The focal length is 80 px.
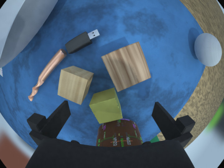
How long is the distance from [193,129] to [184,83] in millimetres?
2850

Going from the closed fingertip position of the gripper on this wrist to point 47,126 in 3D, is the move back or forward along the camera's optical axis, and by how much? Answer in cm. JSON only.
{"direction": "back", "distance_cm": 4.4}

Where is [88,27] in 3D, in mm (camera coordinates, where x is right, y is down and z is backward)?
(-30, -70, -85)

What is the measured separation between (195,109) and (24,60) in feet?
7.156

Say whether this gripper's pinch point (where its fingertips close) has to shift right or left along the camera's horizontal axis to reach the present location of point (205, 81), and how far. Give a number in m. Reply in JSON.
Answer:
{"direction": "right", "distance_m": 1.764}

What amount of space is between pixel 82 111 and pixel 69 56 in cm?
8.4

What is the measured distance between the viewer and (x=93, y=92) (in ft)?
0.371

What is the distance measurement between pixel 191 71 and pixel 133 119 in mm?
142

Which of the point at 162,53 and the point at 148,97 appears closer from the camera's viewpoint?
the point at 162,53

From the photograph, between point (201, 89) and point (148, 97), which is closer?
point (148, 97)

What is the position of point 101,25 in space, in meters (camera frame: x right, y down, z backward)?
(-0.012, -0.072, -0.085)

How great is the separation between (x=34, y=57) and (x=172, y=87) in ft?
0.768

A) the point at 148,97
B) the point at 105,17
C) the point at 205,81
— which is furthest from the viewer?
the point at 205,81

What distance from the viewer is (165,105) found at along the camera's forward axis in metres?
0.123

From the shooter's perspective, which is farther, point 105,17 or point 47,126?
point 105,17

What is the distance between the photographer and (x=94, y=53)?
97 mm

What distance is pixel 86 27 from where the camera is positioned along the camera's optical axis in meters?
0.085

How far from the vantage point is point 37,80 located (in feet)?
0.346

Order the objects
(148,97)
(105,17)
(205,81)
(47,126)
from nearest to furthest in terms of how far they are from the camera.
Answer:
(47,126), (105,17), (148,97), (205,81)

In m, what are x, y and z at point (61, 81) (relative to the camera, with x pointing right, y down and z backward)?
(-0.052, -0.003, -0.076)

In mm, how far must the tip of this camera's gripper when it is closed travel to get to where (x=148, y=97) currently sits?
62

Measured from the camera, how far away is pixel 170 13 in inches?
2.89

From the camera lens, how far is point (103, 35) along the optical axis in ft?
0.293

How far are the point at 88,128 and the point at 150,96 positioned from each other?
0.122 meters

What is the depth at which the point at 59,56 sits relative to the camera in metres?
0.084

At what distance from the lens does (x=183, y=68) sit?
0.102m

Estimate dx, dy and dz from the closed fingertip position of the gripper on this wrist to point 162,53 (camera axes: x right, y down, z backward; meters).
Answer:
(0.071, -0.071, -0.005)
